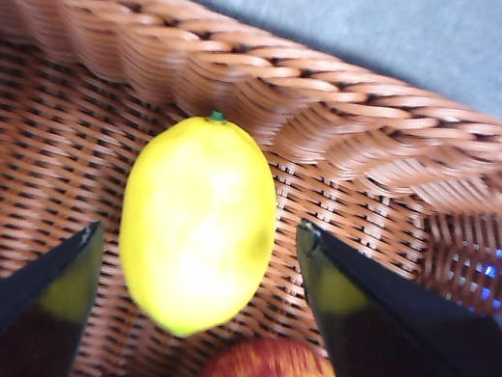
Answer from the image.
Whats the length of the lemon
77 millimeters

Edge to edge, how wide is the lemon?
54 millimeters

